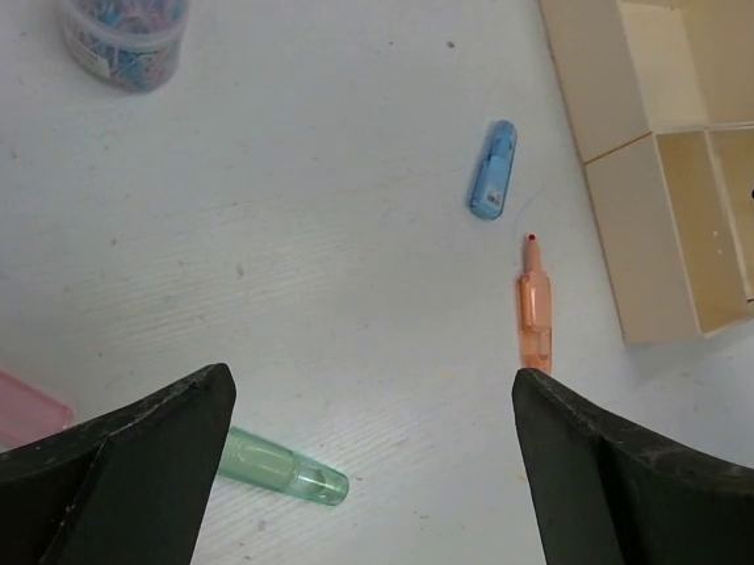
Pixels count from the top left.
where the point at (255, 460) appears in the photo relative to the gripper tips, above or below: below
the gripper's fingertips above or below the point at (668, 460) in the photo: above
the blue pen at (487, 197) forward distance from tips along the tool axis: 24 cm
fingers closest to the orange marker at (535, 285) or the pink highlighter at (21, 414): the pink highlighter
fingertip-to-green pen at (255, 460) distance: 17 cm
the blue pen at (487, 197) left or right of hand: right
